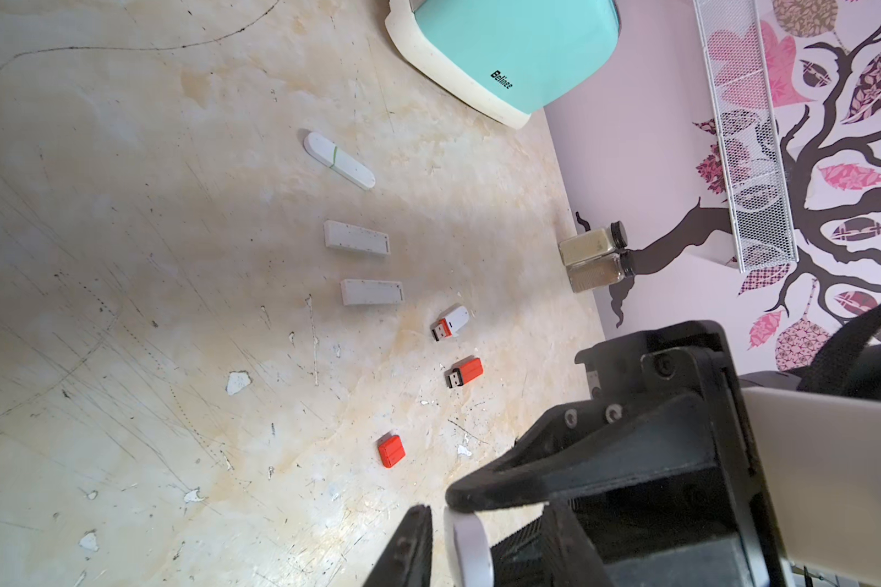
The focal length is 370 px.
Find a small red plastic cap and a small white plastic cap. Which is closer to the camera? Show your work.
Small red plastic cap: pixel (393, 452), depth ~ 27.7 cm
Small white plastic cap: pixel (466, 537), depth ~ 8.9 cm
Compare the depths: 8.9 < 27.7
Closer to the camera: small white plastic cap
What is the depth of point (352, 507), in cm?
24.9
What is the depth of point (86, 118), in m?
0.178
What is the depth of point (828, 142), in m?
0.588
